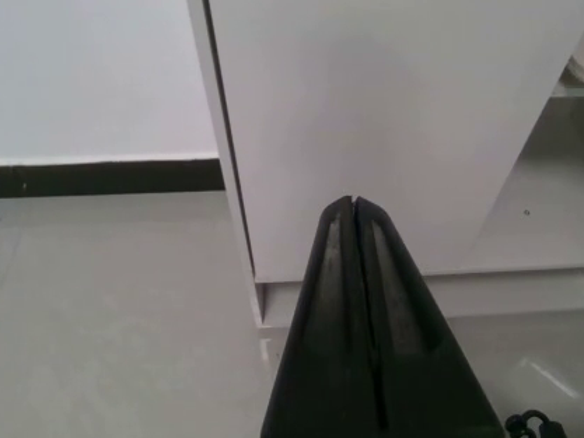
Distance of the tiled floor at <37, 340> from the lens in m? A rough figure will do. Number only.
0.66
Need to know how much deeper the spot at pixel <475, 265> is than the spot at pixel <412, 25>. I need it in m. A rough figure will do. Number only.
0.25
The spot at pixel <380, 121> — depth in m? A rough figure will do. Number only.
0.37
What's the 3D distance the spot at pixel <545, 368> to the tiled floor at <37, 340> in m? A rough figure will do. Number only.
0.73
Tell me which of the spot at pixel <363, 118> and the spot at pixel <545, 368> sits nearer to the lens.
spot at pixel <363, 118>
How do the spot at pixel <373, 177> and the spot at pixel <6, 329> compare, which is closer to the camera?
spot at pixel <373, 177>
